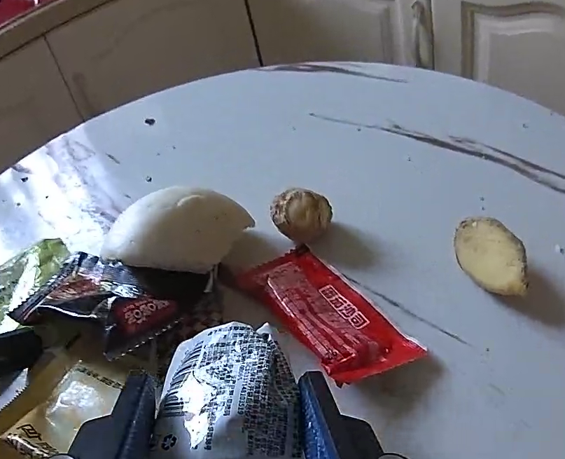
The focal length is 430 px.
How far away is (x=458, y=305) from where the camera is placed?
0.157 m

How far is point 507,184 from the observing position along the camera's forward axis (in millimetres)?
206

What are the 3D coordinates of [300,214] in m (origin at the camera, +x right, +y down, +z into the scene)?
(0.008, -0.006, 0.185)

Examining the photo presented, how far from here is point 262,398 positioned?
0.320ft

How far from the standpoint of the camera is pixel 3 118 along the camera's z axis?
0.541 metres

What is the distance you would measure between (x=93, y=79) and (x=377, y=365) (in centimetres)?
67.5

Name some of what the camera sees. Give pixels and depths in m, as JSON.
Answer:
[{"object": "silver packet", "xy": [225, 413], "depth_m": 0.091}, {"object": "yellow packet", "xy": [58, 413], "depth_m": 0.123}, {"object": "red packet", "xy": [331, 322], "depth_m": 0.156}]

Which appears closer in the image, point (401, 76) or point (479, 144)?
point (479, 144)

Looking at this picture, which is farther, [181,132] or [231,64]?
[231,64]

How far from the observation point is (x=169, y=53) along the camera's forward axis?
2.427 feet

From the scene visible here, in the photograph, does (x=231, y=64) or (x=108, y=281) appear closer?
(x=108, y=281)

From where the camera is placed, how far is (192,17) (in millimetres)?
749

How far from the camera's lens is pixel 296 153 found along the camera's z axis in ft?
0.827

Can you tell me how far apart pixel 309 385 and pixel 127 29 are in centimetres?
72.2

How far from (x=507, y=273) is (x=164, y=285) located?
0.131 meters

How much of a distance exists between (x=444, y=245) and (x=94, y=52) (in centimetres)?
65.2

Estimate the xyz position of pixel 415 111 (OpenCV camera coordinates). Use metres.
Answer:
(0.089, -0.079, 0.271)

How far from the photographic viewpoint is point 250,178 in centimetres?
24.1
